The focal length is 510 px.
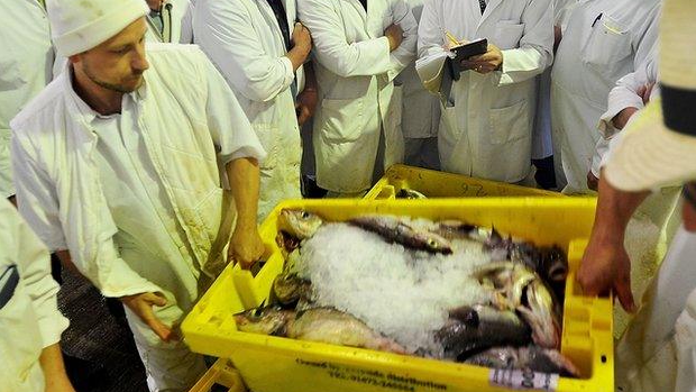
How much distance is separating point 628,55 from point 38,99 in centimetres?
283

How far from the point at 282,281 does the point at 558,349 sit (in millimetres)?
1006

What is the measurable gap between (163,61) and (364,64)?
146cm

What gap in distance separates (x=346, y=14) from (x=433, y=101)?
3.27 ft

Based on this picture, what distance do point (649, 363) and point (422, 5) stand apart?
9.68 feet

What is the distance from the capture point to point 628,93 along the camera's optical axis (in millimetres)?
2404

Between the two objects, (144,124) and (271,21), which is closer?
(144,124)

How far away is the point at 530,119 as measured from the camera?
11.2ft

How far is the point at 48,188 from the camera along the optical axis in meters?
1.80

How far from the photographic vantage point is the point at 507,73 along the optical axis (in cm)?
299

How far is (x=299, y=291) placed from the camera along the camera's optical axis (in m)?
1.95

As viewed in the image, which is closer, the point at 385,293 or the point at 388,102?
the point at 385,293

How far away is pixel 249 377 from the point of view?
178cm

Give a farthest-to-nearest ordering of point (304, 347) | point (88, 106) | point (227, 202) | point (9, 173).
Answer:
point (9, 173)
point (227, 202)
point (88, 106)
point (304, 347)

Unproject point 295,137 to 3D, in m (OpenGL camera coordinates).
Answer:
(-0.34, 0.37, -3.22)

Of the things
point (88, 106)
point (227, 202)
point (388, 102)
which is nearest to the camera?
point (88, 106)

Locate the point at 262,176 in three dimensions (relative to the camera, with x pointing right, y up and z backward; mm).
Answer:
(-535, 118, -3083)

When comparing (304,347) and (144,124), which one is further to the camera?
(144,124)

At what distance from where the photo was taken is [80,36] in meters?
1.63

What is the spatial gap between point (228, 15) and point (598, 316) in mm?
2326

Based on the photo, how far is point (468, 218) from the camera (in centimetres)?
215

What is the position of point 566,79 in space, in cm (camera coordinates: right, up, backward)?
(128, 69, -309)

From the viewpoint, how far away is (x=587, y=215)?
6.39 ft
